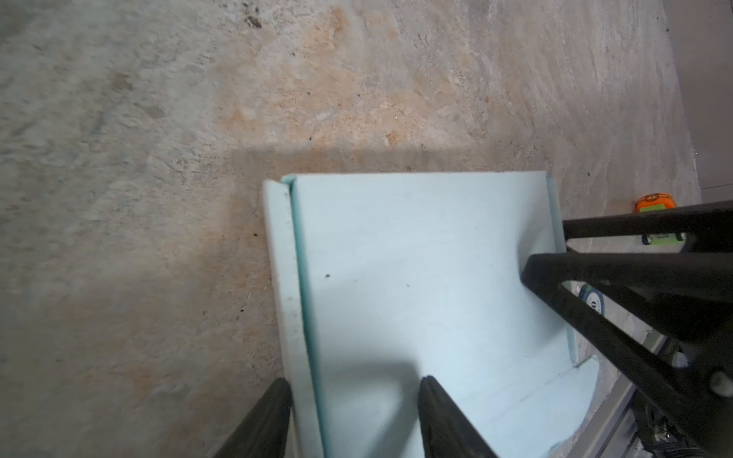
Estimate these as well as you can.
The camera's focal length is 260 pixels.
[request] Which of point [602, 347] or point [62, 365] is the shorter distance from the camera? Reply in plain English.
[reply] Point [62, 365], I think.
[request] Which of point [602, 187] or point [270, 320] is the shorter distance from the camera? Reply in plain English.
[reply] Point [270, 320], I think.
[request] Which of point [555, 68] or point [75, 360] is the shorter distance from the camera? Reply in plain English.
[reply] Point [75, 360], I think.
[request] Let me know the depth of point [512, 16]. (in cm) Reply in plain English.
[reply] I'd say 20.6 cm.
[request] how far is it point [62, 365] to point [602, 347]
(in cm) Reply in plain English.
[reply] 20.4 cm
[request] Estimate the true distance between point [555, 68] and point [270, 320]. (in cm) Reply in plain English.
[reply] Just about 30.7 cm.
